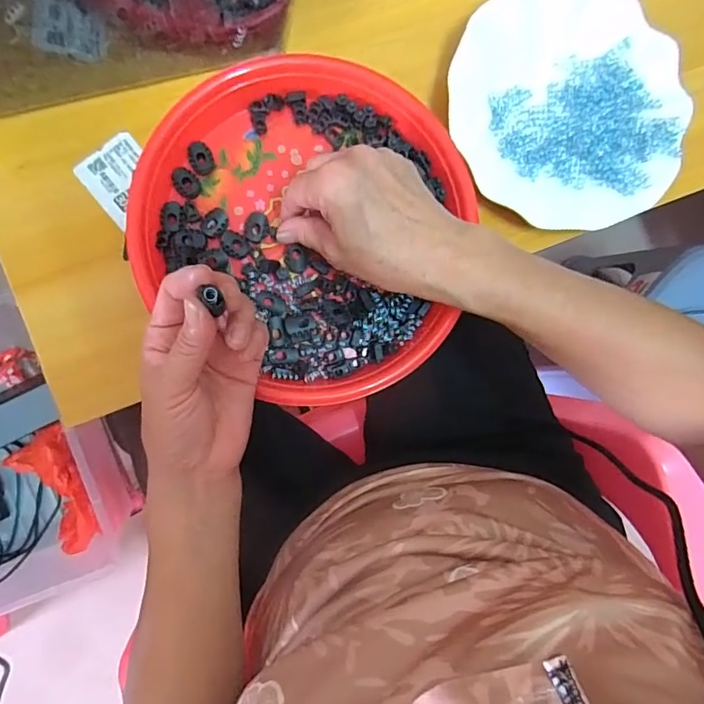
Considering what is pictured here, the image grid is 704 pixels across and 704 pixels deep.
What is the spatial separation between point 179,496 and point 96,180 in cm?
23.7

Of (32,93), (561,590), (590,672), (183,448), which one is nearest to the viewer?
(590,672)

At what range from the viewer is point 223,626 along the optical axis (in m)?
0.310

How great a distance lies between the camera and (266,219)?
362 millimetres

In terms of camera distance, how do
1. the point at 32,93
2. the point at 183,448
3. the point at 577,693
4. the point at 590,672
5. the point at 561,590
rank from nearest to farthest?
1. the point at 577,693
2. the point at 590,672
3. the point at 561,590
4. the point at 183,448
5. the point at 32,93

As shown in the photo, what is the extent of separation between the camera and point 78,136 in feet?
1.305

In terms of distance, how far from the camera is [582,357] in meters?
0.304

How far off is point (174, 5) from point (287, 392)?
26.9 cm

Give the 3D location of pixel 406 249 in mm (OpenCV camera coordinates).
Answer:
(31, -58, 283)

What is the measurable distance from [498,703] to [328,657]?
10.6 centimetres

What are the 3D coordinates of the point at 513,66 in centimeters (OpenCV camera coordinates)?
(12.4, -22.0, 39.4)

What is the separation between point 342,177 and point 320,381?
0.145 metres

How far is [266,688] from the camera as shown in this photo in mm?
254

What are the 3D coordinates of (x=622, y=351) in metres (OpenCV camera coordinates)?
(0.154, 0.000, 0.289)

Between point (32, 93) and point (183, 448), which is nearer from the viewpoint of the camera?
point (183, 448)

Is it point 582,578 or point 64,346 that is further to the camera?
point 64,346

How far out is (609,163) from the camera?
39.7cm

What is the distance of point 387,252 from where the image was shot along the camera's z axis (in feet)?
0.940

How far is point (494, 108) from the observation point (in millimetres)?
393

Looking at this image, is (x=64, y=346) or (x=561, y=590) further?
(x=64, y=346)

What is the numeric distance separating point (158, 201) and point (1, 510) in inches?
19.08

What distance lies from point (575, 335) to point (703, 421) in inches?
3.21

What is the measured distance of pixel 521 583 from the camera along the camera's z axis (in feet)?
0.859
